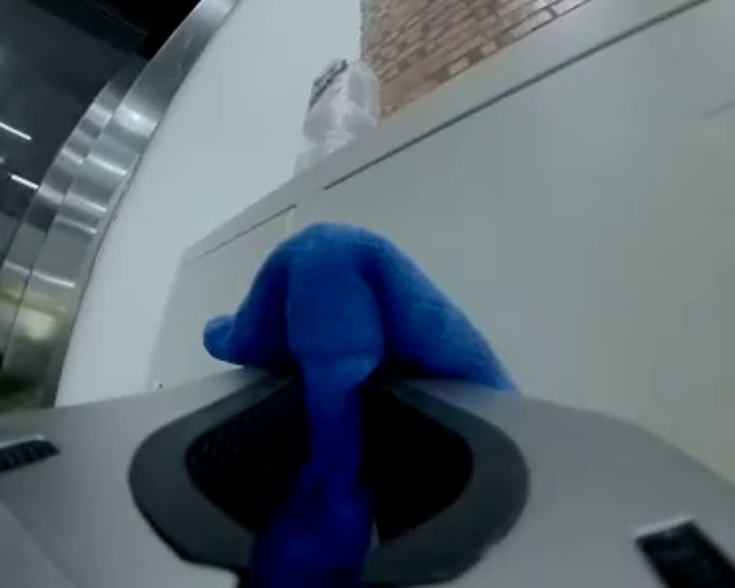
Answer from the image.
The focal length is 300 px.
Report the depth value at the spot at pixel x=238, y=144.
It's 52.2 centimeters away.
Report the depth value at the spot at pixel x=427, y=164.
It's 13.2 centimeters away.
Report the depth value at the spot at pixel x=447, y=216.
It's 12.0 centimeters away.
Report the depth value at the spot at pixel x=92, y=126.
It's 43.3 centimeters away.
